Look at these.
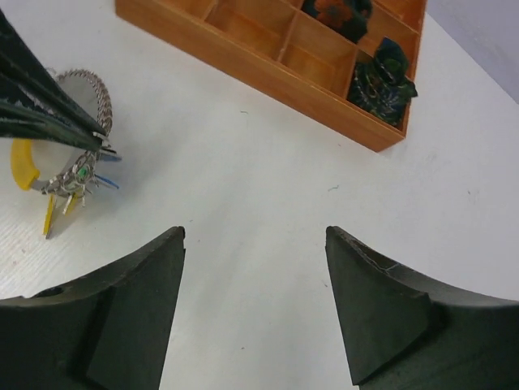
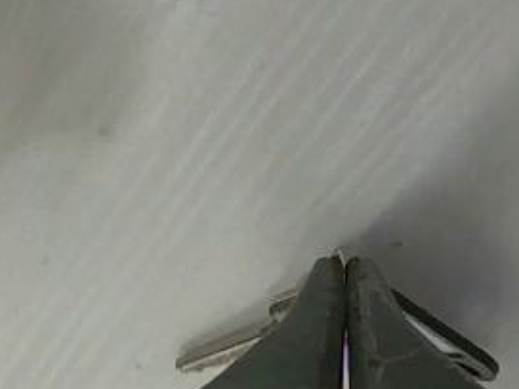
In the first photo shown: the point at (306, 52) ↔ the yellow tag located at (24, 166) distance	33.3 centimeters
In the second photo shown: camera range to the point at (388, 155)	16.3 centimeters
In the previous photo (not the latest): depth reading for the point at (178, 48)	34.4 centimeters
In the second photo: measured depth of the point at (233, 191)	17.1 centimeters
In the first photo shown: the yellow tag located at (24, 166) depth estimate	24.9 centimeters
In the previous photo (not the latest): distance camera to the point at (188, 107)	33.3 centimeters
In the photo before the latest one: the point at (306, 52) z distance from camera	40.4 centimeters
